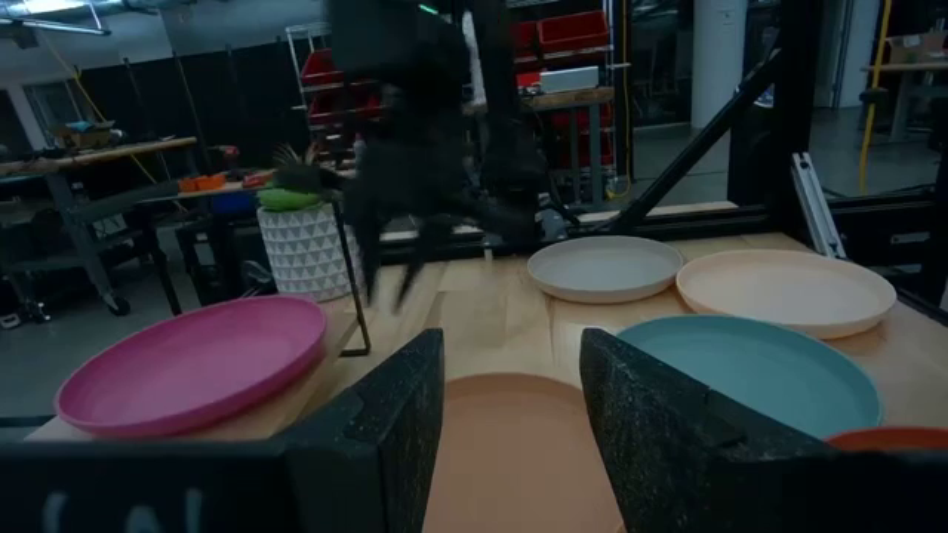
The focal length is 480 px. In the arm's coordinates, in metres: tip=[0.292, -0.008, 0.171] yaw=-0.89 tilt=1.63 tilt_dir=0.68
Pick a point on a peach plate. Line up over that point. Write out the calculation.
Peach plate: at (510, 443)
Spot straight below the gripper: below the picture
Offset right in the picture ≈ -0.004 m
Offset up in the picture ≈ 0.187 m
Picture right, in the arm's axes = (cos(yaw), sin(yaw)) = (cos(-0.89), sin(-0.89)) = (0.629, -0.777)
Picture up, in the arm's axes = (-sin(yaw), cos(yaw)) = (0.777, 0.629)
Move = offset right × picture right + offset up × picture up = -0.004 × (0.629, -0.777) + 0.187 × (0.777, 0.629) = (0.143, 0.121) m
New position = tip + move = (0.292, -0.008) + (0.143, 0.121) = (0.435, 0.113) m
Distance to move = √(0.143² + 0.121²) = 0.187 m
Lined up to begin with (within 0.02 m)? 0.187 ≥ 0.02, so no
